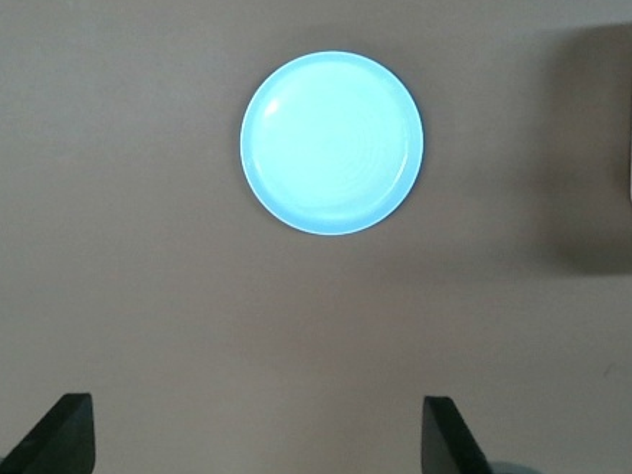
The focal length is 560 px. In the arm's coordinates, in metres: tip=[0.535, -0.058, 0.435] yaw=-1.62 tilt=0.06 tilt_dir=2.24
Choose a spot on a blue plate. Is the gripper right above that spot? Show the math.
Blue plate: pixel (331, 134)
Going straight down, the gripper lands at: (302, 222)
Offset right in the picture: about 0.032 m
Offset up in the picture: about 0.091 m
Picture right, in the arm's axes = (cos(yaw), sin(yaw)) = (cos(-1.62), sin(-1.62)) = (-0.049, -0.999)
Picture up, in the arm's axes = (-sin(yaw), cos(yaw)) = (0.999, -0.049)
Move = offset right * picture right + offset up * picture up = 0.032 * (-0.049, -0.999) + 0.091 * (0.999, -0.049) = (0.089, -0.036) m
Goal = tip + move = (0.535, -0.058) + (0.089, -0.036) = (0.624, -0.094) m
Length of the move = sqrt(0.089^2 + (-0.036)^2) = 0.096 m
Lined up (within 0.02 m)? 0.096 >= 0.02, so no
